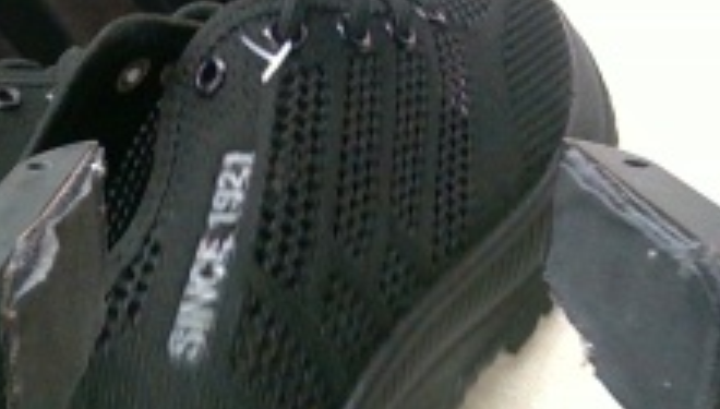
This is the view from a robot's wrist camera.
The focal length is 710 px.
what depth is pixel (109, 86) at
15.7 centimetres
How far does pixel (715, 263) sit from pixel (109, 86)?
12.7 centimetres
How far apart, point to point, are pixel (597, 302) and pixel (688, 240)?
1.9 centimetres
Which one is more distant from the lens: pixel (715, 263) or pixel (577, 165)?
pixel (577, 165)
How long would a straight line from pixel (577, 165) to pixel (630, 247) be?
1.5 centimetres
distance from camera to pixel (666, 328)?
8.2 centimetres
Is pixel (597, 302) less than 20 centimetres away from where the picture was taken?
yes
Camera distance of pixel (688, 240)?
7.9 centimetres
